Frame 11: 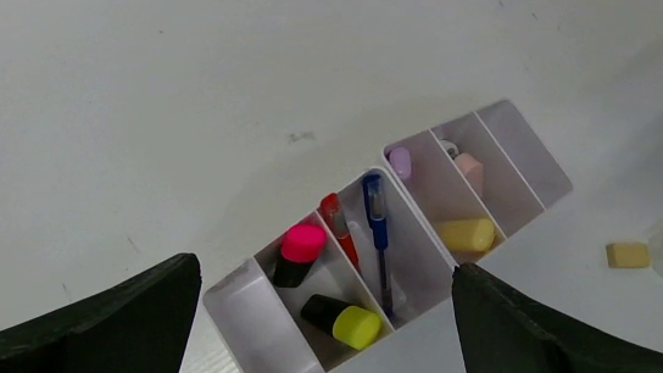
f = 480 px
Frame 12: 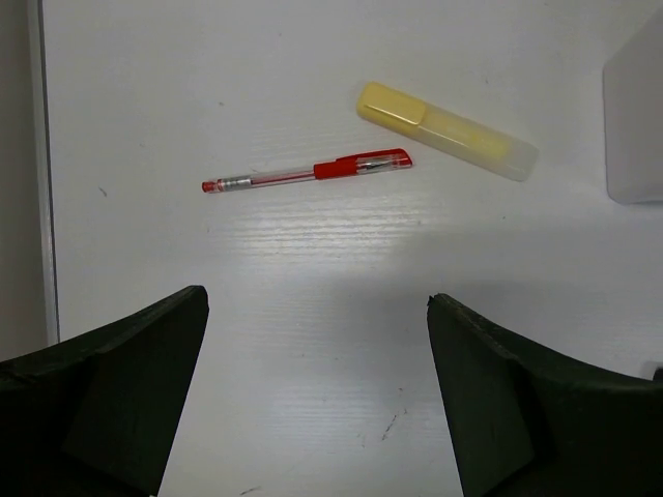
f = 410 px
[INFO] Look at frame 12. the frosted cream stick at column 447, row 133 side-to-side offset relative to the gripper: 79 mm to the right.
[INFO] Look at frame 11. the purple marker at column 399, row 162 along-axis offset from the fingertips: 147 mm.
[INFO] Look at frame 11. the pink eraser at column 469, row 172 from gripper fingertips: 237 mm.
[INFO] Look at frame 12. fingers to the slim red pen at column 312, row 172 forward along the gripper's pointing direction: 143 mm.
